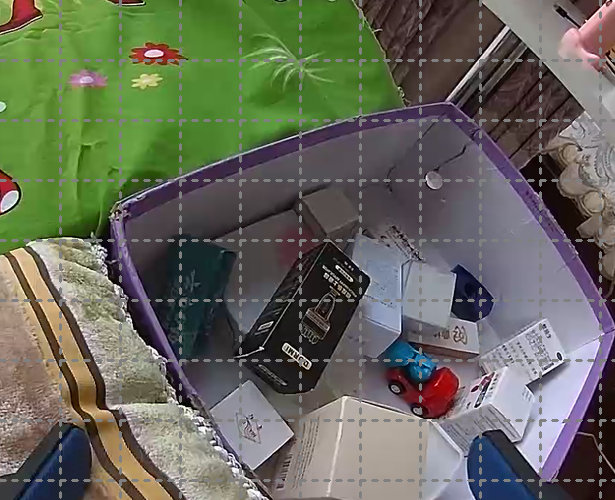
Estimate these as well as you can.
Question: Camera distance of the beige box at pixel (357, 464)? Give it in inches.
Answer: It's 7.5 inches away.

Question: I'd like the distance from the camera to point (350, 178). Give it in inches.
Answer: Maybe 15.0 inches.

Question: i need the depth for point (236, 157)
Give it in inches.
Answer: About 9.1 inches.

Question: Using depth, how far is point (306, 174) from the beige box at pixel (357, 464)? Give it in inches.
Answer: Roughly 7.5 inches.

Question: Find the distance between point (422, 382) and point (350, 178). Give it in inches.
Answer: Close to 6.9 inches.

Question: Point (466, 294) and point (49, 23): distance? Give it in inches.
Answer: About 15.4 inches, straight-line.

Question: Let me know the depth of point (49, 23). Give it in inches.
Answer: Approximately 9.7 inches.

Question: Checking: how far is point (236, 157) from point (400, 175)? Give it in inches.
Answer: Best guess: 9.4 inches.

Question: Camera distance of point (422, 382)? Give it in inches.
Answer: 12.7 inches.

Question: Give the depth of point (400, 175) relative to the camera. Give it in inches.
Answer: I'd say 17.0 inches.

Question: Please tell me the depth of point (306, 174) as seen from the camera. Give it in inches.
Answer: Point (306, 174) sits about 12.2 inches away.

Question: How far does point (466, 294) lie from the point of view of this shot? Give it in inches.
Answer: I'd estimate 15.2 inches.

